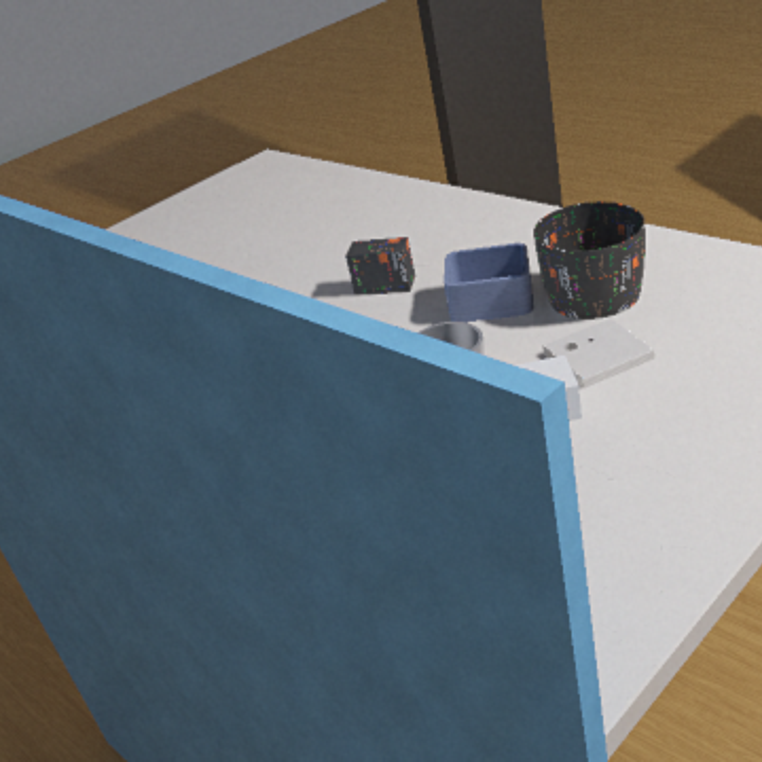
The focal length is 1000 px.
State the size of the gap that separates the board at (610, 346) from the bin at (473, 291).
88 mm

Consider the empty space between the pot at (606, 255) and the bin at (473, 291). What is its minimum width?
11 mm

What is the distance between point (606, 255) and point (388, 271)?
298 mm

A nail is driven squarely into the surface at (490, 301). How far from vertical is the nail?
90°

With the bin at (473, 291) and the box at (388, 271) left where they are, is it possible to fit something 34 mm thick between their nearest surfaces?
yes

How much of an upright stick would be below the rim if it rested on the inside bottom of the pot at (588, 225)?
90 mm

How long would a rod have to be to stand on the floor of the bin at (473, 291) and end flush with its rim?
45 mm

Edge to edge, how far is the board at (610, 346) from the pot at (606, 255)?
20 mm

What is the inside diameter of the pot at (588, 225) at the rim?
123 mm

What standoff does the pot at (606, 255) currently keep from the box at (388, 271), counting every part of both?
174 mm

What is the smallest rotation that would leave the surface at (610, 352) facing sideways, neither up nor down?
89°

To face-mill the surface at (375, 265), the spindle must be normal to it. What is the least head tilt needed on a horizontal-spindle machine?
1°

